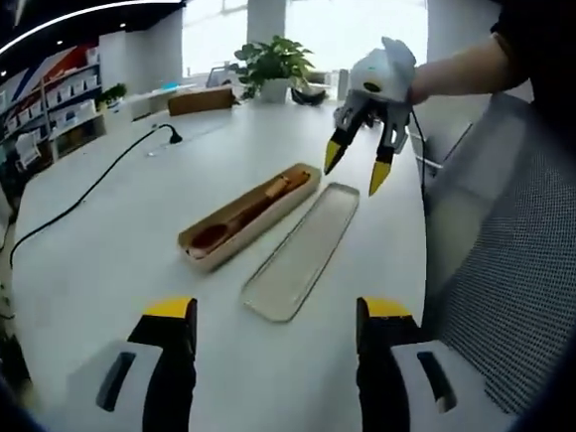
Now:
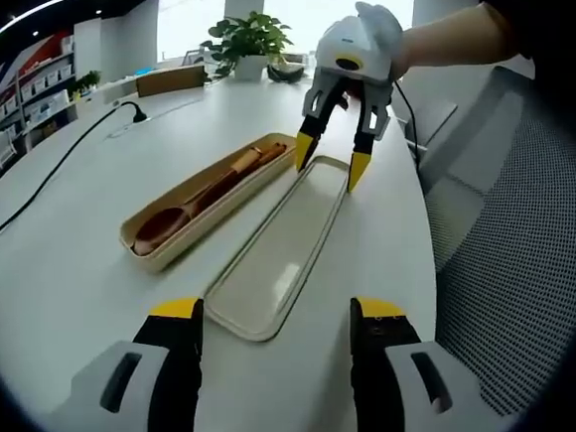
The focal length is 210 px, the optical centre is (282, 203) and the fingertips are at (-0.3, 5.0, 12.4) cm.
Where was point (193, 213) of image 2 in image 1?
[236, 229]
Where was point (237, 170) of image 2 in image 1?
[270, 195]
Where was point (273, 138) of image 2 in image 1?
[300, 168]
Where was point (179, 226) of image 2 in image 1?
[225, 239]
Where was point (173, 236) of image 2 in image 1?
[220, 246]
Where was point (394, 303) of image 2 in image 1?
[400, 303]
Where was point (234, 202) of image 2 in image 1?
[267, 222]
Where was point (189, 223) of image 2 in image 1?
[232, 237]
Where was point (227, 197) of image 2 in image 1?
[262, 217]
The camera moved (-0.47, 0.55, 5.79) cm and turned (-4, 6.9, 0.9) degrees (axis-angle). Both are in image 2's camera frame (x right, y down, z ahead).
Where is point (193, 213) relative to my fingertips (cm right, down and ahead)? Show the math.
In image 1: (236, 229)
Lens distortion: too large to triangulate
Depth by eye ≈ 17.8 cm
Right of the camera ≈ -8.1 cm
Down from the camera ≈ 0.9 cm
Offset = (right, down, depth) - fingertips = (-8.1, 0.9, 17.8) - (-0.3, 5.0, 12.4) = (-7.8, -4.1, 5.4) cm
Is that point where the fingertips would close? no
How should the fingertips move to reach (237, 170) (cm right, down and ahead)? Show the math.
In image 1: (270, 195)
Lens distortion: too large to triangulate
Depth by eye ≈ 22.4 cm
Right of the camera = (x - centre x) · depth / focal length = (237 - 282) · 22.4 / 210 = -4.8 cm
Down from the camera = (y - centre y) · depth / focal length = (170 - 203) · 22.4 / 210 = -3.5 cm
Offset = (right, down, depth) - fingertips = (-4.8, -3.5, 22.4) - (-0.3, 5.0, 12.4) = (-4.5, -8.5, 10.0) cm
Is that point where the fingertips would close? no
